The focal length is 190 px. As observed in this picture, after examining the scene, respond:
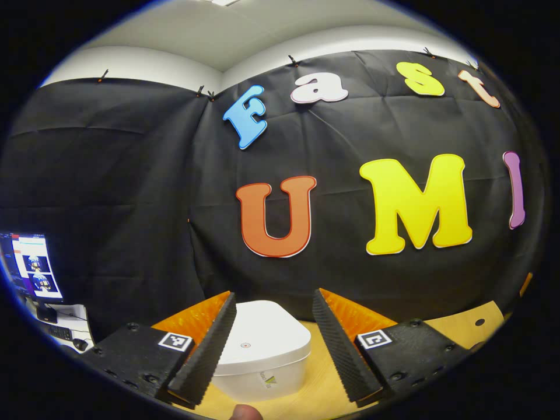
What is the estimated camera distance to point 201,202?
73.3cm

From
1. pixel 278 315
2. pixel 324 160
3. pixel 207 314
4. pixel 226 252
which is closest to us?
pixel 207 314

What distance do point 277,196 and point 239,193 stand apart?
15.8 centimetres

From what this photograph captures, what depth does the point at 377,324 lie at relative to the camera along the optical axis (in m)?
0.077

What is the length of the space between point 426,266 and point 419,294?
0.359 ft

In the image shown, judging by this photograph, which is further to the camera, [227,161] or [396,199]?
[227,161]

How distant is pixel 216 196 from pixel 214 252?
0.256m

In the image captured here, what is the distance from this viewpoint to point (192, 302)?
27.34 inches

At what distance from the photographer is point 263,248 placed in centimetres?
61.3

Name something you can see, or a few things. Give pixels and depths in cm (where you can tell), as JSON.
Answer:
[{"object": "lit monitor", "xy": [31, 265]}, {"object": "white garbage bin", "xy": [262, 350], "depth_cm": 19.5}, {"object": "desktop", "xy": [459, 326]}]

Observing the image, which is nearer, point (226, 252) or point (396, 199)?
point (396, 199)

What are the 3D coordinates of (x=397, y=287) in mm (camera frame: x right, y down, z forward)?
(338, 248, 414)

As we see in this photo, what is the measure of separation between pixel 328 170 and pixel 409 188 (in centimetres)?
24.9

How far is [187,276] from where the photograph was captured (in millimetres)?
708

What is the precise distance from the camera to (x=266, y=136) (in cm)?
66.3

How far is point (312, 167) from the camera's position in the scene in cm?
57.5

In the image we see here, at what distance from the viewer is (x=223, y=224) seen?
0.693 m

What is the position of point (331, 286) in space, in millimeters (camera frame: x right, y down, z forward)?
(158, 262, 510)
